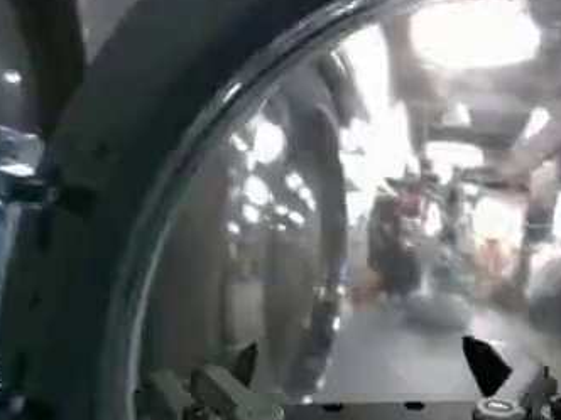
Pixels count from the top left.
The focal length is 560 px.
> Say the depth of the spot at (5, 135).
about 31.9 centimetres
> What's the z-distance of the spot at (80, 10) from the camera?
about 33.3 centimetres
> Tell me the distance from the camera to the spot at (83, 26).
about 33.8 centimetres
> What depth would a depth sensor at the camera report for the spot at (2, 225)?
about 31.9 centimetres
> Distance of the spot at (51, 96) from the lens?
about 33.7 centimetres
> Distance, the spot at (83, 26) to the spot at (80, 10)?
about 0.8 centimetres
